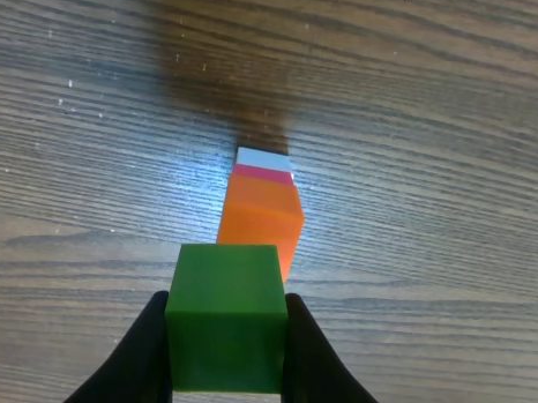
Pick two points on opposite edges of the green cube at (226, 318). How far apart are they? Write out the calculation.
True span ≈ 2.7 cm
Edge pixels: (165, 318), (286, 318)
Apparent span = 286 - 165 = 121 px
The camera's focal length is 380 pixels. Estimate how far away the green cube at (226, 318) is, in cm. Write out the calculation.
Depth = focal length × true span / apparent span = 380 × 2.7 / 121 = 8.5 cm
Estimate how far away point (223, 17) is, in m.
0.167
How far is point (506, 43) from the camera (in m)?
0.165
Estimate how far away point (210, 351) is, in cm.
8.5
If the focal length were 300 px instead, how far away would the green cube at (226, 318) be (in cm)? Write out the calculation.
Depth = focal length × true span / apparent span = 300 × 2.7 / 121 = 6.7 cm
